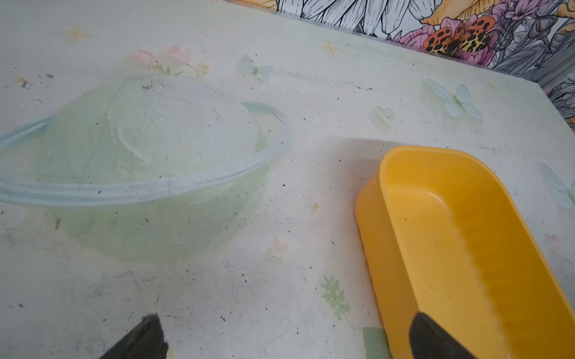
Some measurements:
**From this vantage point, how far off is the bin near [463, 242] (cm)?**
I'd estimate 29.7 centimetres.

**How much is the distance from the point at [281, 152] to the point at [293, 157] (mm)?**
The distance is about 15 millimetres.

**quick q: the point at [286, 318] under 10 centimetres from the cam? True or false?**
false

